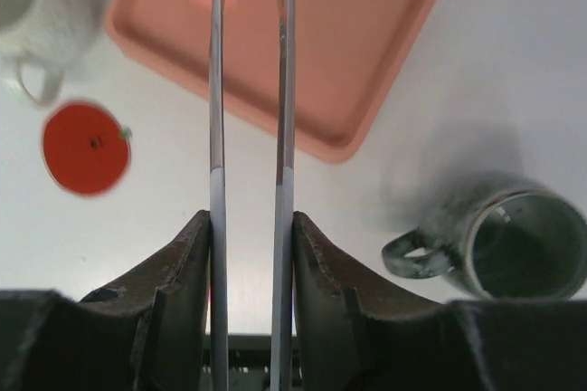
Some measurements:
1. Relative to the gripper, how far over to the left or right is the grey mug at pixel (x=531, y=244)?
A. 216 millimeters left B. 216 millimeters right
B
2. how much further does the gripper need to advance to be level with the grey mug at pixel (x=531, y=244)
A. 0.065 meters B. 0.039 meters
A
